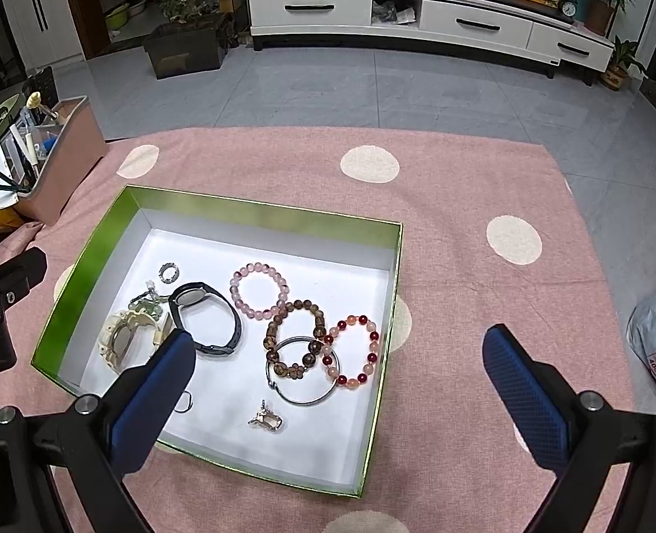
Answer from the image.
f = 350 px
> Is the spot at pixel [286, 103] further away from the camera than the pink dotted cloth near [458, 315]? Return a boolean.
true
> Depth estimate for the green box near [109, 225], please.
about 291 mm
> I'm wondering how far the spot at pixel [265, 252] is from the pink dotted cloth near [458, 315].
about 197 mm
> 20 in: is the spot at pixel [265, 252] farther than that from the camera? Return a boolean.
false
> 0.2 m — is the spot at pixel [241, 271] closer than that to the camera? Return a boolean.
false
